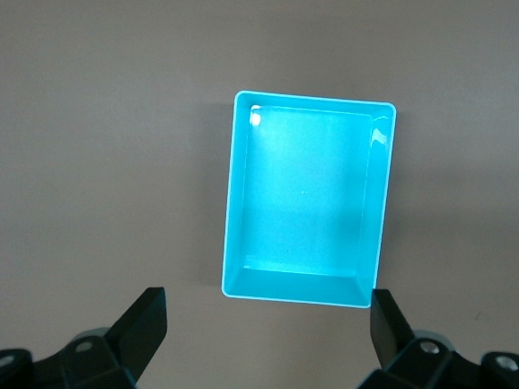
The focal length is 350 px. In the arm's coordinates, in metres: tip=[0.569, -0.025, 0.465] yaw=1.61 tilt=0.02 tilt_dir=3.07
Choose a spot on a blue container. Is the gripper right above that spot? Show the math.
Blue container: at (234, 226)
Where the gripper would land: (284, 194)
Gap right in the image ≈ -0.084 m
Gap up in the image ≈ -0.048 m
Image right, in the arm's axes = (cos(yaw), sin(yaw)) = (cos(1.61), sin(1.61)) = (-0.039, 0.999)
Image up, in the arm's axes = (-sin(yaw), cos(yaw)) = (-0.999, -0.039)
Move = gap right × image right + gap up × image up = -0.084 × (-0.039, 0.999) + (-0.048) × (-0.999, -0.039) = (0.051, -0.082) m
Target = tip + move = (0.569, -0.025) + (0.051, -0.082) = (0.620, -0.107) m
Length of the move = √(0.051² + (-0.082)²) = 0.097 m
Lined up (within 0.02 m)? 0.097 ≥ 0.02, so no
